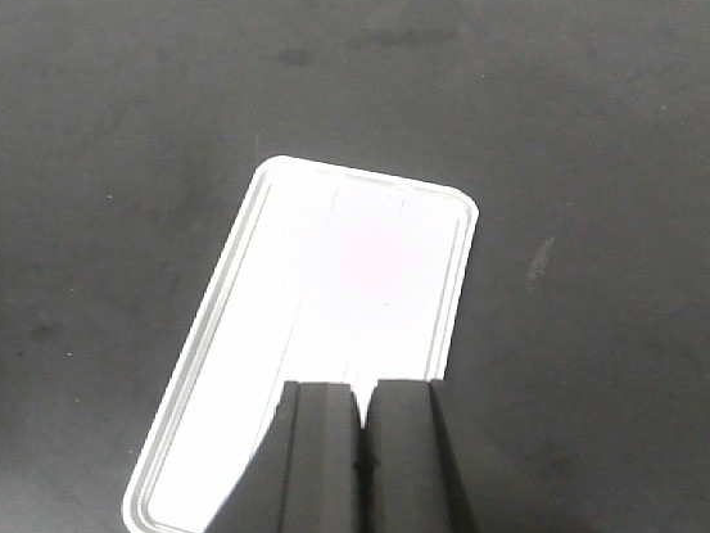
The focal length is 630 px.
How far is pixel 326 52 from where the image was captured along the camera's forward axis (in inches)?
19.28

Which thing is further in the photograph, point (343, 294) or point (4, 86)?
point (4, 86)

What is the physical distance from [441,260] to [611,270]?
0.104 meters

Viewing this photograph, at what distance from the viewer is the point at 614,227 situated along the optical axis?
40.3 cm

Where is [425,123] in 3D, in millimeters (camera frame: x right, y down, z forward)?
(50, -102, 451)

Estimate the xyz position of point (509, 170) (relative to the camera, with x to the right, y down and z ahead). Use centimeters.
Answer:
(10.4, -6.5, 42.8)

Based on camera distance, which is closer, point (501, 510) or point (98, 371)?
point (501, 510)

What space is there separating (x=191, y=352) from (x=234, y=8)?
0.976 ft

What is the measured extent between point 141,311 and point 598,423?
0.274 meters

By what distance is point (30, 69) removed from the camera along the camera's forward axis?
496 millimetres

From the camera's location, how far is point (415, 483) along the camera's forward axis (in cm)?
8.4

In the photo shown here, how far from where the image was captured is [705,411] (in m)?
0.347

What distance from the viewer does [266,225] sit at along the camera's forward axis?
41.2 cm

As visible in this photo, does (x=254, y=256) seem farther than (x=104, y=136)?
No

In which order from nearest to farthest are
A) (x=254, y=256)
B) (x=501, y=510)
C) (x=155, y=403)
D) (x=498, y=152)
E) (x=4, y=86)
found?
1. (x=501, y=510)
2. (x=155, y=403)
3. (x=254, y=256)
4. (x=498, y=152)
5. (x=4, y=86)

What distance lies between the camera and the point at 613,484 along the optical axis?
0.333 metres

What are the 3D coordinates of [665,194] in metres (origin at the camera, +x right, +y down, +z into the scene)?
(0.202, -0.047, 0.413)

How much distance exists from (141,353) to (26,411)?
7.0 cm

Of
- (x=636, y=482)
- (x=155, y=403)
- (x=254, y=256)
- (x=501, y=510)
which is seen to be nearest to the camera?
(x=501, y=510)

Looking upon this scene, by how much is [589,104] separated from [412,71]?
0.426 feet

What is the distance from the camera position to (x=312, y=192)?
1.389ft

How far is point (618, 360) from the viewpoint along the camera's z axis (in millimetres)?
363
